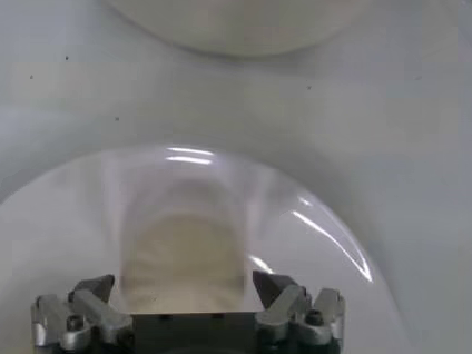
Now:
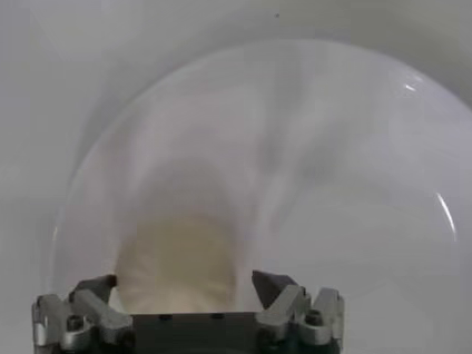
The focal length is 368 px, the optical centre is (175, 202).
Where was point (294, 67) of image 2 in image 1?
[132, 169]
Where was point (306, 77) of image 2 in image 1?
[146, 176]
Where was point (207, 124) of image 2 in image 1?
[56, 237]
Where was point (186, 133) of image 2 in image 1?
[35, 250]
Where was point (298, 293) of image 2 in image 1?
on the gripper
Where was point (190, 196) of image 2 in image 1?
hidden
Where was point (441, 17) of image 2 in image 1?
[264, 100]
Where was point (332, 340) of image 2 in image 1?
on the gripper
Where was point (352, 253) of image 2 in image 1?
hidden
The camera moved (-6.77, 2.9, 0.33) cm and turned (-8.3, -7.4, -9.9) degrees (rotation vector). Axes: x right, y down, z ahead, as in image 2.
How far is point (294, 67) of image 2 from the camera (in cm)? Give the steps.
Same point in image 1: (132, 169)
Lens distortion: small
With the camera's turn undone = (132, 169) rotated by (8.3, 7.4, 9.9) degrees = (190, 112)
Shift in x = 190 - 294 = -104 px
Pixels from centre = 190 - 175 = 15 px
Depth = (focal length * move right - pixels from centre * move ahead) / shift = (368 * (-6.77) - 15 * 0.33) / (-104) = (-2491.36 - 4.95) / (-104) = -2496.31 / (-104) = 24.0 cm
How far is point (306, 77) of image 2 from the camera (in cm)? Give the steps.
Same point in image 1: (146, 176)
Lens distortion: small
With the camera's turn undone = (146, 176) rotated by (8.3, 7.4, 9.9) degrees = (203, 121)
Shift in x = 203 - 306 = -103 px
Pixels from centre = 203 - 175 = 28 px
Depth = (focal length * move right - pixels from centre * move ahead) / shift = (368 * (-6.77) - 28 * 0.33) / (-103) = (-2491.36 - 9.24) / (-103) = -2500.6 / (-103) = 24.3 cm
